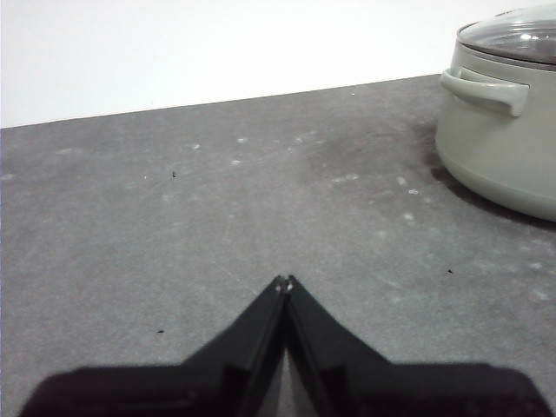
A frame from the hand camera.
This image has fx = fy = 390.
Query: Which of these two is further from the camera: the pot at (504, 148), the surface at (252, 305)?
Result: The pot at (504, 148).
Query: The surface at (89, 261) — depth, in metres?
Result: 0.341 metres.
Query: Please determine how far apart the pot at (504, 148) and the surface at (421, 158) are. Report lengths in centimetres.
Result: 14.9 centimetres.
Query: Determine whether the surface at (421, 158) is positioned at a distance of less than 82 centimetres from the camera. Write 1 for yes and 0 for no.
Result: 1
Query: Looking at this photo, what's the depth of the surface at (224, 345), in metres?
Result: 0.086 metres.
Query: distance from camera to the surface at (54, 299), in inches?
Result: 12.0 inches.
